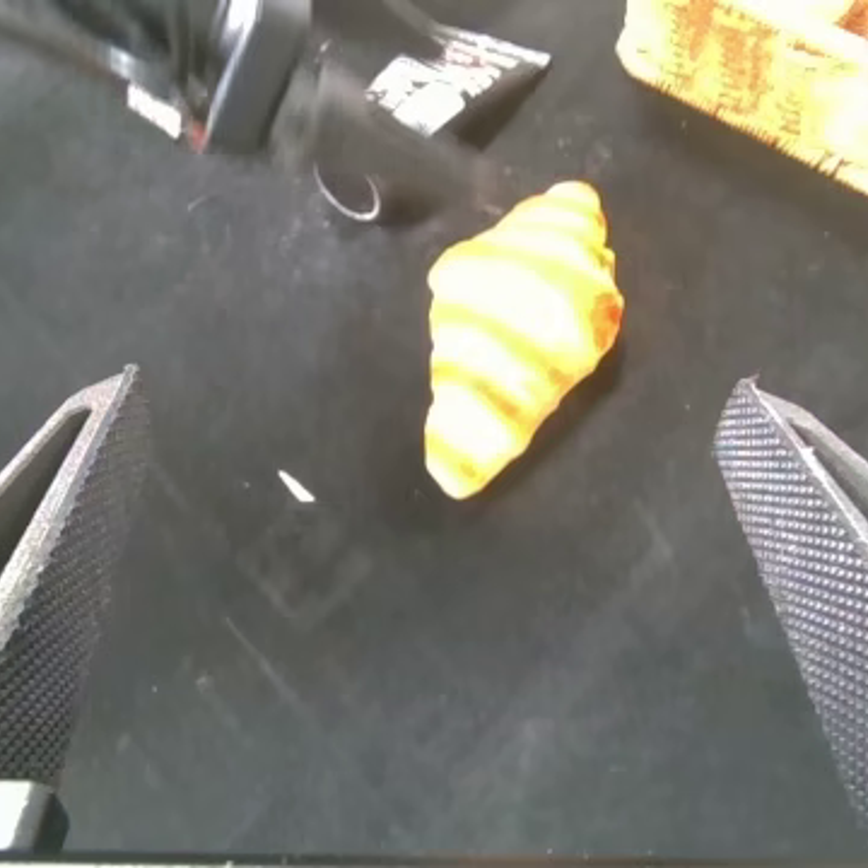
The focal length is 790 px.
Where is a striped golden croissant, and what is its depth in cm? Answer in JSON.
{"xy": [522, 280], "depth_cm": 32.2}
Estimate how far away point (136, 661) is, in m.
0.355
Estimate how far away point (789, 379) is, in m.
0.327
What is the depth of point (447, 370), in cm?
33.2
